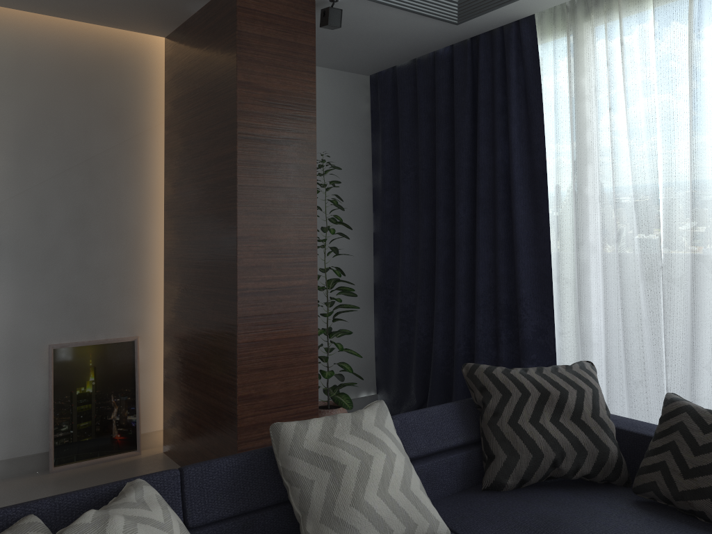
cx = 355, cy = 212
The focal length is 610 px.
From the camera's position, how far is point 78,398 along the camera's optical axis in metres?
3.54

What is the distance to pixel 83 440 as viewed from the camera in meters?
3.52

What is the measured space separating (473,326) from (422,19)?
1.93 m

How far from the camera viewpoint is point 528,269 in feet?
11.7

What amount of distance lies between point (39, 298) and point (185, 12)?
5.94 ft

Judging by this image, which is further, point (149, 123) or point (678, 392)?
point (149, 123)

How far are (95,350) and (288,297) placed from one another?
137cm

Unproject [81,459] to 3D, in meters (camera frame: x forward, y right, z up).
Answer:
(3.50, -1.57, -1.41)

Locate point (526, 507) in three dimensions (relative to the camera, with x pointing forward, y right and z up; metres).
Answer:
(2.14, 0.59, -1.03)

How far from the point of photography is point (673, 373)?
9.67 feet

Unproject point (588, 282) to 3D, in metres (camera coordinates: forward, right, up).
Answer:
(3.31, 1.25, -0.38)

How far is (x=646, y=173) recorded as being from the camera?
122 inches

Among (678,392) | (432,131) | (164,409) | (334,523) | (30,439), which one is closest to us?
(334,523)

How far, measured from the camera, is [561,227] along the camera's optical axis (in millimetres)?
3456

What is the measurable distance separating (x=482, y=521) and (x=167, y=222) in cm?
249

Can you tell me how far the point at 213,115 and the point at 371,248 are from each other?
1918 millimetres

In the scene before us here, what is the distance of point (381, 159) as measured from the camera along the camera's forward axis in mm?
4624

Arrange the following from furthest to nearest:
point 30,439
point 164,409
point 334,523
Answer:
point 164,409 → point 30,439 → point 334,523

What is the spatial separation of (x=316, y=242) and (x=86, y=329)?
5.03ft

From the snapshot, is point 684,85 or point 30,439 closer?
point 684,85

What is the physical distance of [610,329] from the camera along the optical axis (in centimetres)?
320

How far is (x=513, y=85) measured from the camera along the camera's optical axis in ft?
11.9

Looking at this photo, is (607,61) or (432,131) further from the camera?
(432,131)
